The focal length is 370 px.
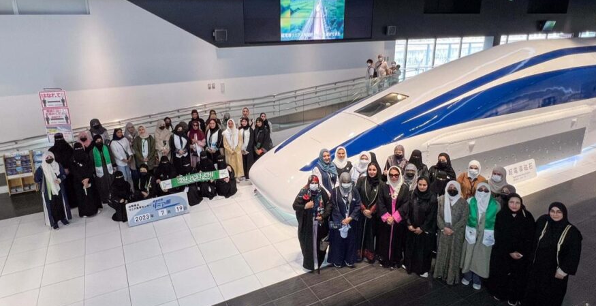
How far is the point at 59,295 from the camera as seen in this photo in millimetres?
4554

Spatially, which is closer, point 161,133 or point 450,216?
point 450,216

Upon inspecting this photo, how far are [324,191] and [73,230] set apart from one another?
174 inches

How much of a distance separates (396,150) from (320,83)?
6.58m

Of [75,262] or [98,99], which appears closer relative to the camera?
[75,262]

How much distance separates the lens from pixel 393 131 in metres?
6.43

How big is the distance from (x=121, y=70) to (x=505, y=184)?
831 cm

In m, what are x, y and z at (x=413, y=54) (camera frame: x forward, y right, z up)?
(14.63, 4.50, 3.86)

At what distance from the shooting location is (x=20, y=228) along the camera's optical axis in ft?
20.0

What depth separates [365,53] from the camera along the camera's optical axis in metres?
12.5

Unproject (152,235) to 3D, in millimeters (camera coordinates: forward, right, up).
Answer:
(5920, -2369, -1337)

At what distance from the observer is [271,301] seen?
4502 mm

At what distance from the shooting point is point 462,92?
23.0 feet

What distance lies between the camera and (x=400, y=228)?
491 cm

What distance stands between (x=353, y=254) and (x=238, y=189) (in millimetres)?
3382

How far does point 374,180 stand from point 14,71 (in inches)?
314

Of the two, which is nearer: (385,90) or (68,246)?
(68,246)

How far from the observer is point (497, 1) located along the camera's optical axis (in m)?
14.8

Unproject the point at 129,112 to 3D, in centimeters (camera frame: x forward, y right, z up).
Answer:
(912, -426, 102)

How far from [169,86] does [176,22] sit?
1604 mm

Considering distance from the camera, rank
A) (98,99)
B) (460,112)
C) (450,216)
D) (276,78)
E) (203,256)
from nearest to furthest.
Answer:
(450,216), (203,256), (460,112), (98,99), (276,78)

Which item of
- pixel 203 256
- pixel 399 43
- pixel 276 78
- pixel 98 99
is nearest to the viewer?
pixel 203 256

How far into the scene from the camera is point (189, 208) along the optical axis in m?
6.75
